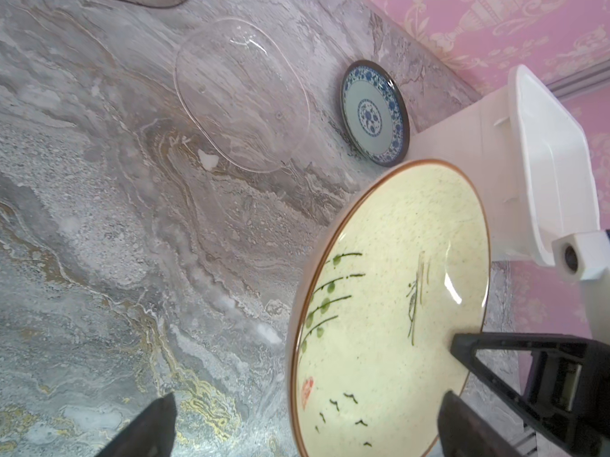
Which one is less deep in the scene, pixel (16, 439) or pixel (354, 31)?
Should be pixel (16, 439).
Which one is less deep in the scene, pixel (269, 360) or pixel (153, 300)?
Should be pixel (153, 300).
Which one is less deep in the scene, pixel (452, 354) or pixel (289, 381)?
Should be pixel (289, 381).
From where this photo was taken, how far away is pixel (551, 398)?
It's roughly 194 millimetres from the lens.
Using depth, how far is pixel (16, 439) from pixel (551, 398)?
My estimate is 355 millimetres.
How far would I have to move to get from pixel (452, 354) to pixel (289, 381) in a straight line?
That's roughly 161 millimetres.
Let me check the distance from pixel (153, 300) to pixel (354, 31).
It comes to 454 millimetres.
